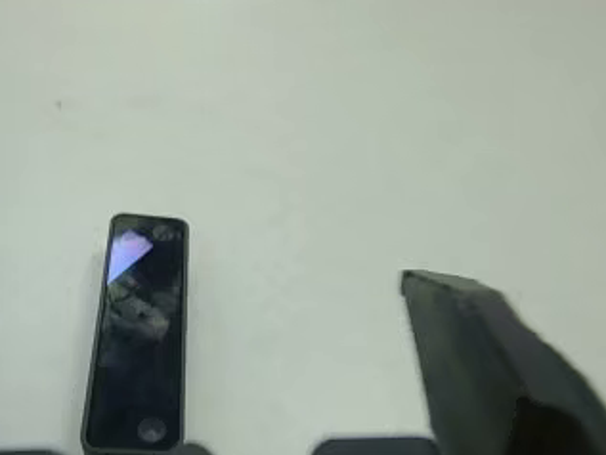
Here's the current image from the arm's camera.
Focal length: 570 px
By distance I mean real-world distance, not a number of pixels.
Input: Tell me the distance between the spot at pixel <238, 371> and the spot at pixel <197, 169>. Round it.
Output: It's about 4 in.
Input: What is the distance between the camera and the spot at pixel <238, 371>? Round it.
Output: Estimated at 7 in.
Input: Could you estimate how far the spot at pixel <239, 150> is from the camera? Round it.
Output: Looks like 10 in.
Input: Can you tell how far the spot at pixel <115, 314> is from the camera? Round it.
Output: Approximately 6 in.
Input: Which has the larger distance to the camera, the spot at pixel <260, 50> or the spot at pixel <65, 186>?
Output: The spot at pixel <260, 50> is the more distant one.
